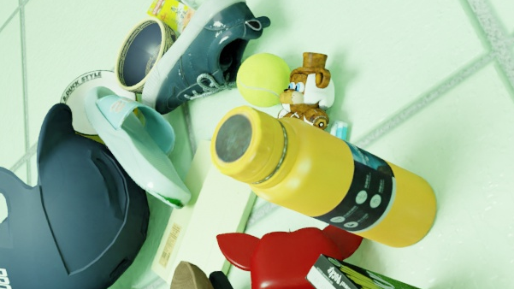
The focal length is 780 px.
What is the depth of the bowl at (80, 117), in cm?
118.6
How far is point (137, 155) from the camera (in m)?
0.994
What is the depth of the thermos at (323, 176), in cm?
70.6
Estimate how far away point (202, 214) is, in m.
0.945
